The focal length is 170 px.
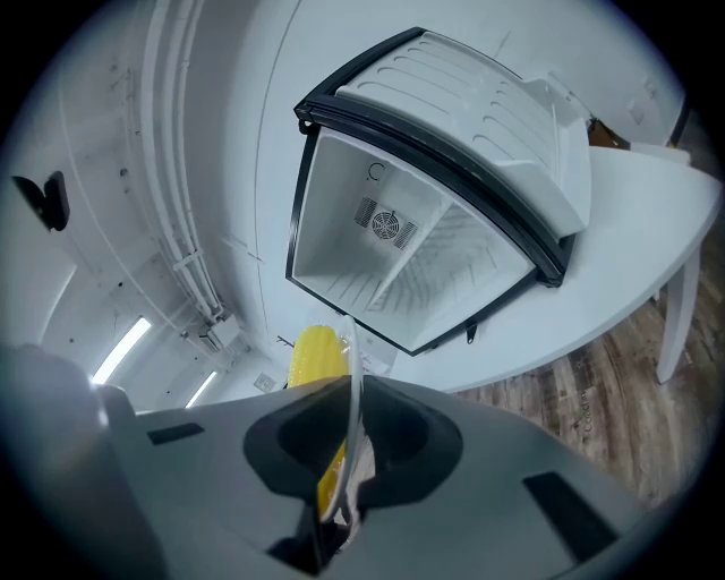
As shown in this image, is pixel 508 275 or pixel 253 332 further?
pixel 253 332

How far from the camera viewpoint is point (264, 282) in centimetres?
193.0

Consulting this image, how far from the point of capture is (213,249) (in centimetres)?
200.0

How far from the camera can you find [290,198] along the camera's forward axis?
3.514 ft

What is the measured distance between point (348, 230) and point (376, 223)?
106mm

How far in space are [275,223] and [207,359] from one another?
3.784 m

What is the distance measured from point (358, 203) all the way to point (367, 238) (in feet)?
0.373

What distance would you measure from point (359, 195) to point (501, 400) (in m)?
1.227

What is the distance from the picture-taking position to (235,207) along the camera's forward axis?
134.6 cm

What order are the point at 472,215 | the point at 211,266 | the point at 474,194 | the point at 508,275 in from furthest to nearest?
the point at 211,266
the point at 508,275
the point at 472,215
the point at 474,194

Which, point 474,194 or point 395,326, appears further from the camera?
point 395,326

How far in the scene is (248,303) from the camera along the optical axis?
2.551 m

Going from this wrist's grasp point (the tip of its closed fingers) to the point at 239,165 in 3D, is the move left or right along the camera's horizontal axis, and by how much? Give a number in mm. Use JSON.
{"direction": "left", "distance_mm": 932}

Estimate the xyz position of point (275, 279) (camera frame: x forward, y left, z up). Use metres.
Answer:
(1.772, 0.882, 0.139)

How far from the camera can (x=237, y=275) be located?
2.140 m

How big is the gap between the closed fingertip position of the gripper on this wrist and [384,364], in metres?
1.477

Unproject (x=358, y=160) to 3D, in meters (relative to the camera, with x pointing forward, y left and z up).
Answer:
(0.349, -0.004, 0.313)

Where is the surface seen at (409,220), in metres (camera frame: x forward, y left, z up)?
(0.448, -0.148, 0.201)

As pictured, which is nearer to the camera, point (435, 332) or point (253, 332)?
point (435, 332)

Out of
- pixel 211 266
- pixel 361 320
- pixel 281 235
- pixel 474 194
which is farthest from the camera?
pixel 211 266

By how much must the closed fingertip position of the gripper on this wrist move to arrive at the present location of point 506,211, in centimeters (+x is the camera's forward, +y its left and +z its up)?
(5.2, -19.1, 15.2)

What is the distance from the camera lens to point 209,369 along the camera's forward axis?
10.328 ft

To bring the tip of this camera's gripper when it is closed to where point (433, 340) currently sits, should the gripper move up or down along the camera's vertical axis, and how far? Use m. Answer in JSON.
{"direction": "down", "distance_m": 0.071}

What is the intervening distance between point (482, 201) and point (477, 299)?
0.708ft

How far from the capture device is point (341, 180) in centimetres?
35.6

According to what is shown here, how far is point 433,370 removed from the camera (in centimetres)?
40.0

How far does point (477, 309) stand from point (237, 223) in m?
2.002
